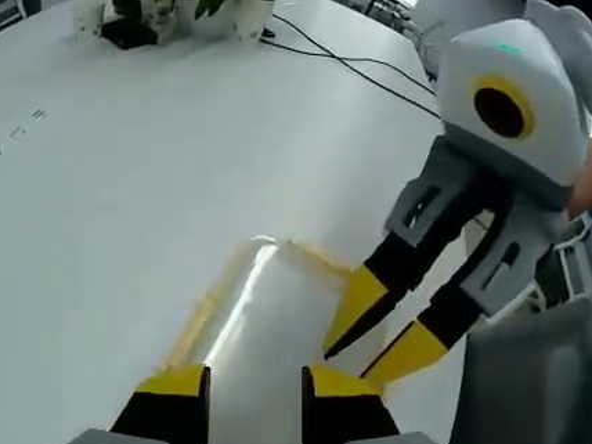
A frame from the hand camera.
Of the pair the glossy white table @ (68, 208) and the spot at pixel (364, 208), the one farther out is the spot at pixel (364, 208).
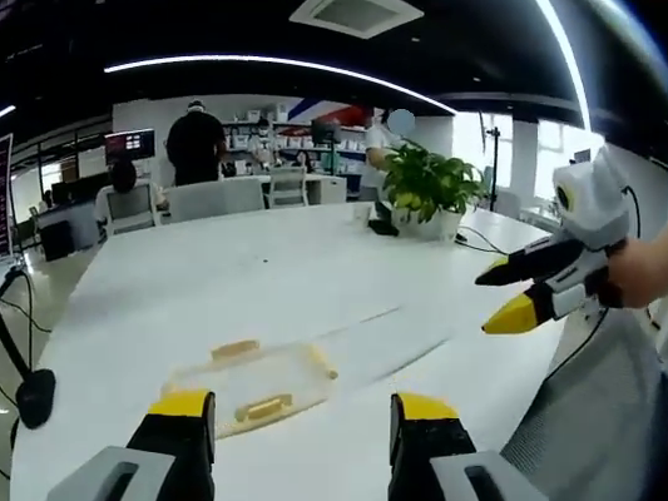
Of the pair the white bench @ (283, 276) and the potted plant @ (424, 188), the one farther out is the potted plant.
